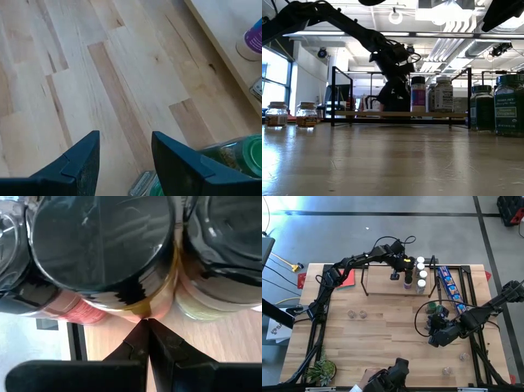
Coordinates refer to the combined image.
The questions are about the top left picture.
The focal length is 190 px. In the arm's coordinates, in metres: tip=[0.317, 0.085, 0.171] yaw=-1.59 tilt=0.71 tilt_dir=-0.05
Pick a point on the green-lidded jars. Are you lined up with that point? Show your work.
Green-lidded jars: at (255, 153)
Going straight down, the gripper lands at: (112, 160)
Offset right in the image ≈ 0.140 m
Offset up in the image ≈ 0.001 m
Image right, in the arm's axes = (cos(yaw), sin(yaw)) = (cos(-1.59), sin(-1.59)) = (-0.019, -1.000)
Image up, in the arm's axes = (-sin(yaw), cos(yaw)) = (1.000, -0.019)
Move = offset right * image right + offset up * image up = 0.140 * (-0.019, -1.000) + 0.001 * (1.000, -0.019) = (-0.002, -0.140) m
New position = tip + move = (0.317, 0.085) + (-0.002, -0.140) = (0.315, -0.055) m
Length of the move = sqrt((-0.002)^2 + (-0.140)^2) = 0.140 m
Lined up (within 0.02 m)? 0.140 >= 0.02, so no
